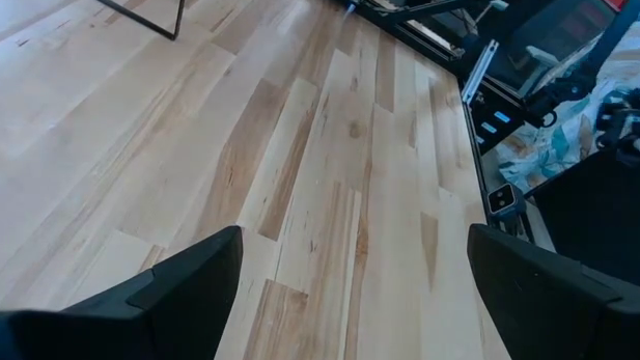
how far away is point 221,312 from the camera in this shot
9.1 cm.
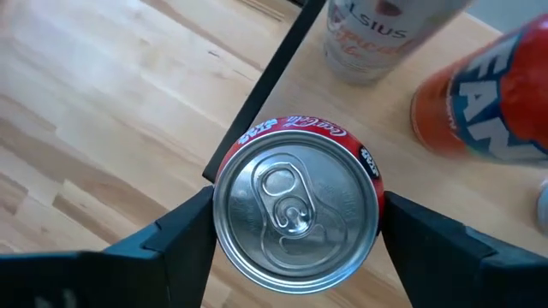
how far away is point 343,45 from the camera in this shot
15.2 cm.
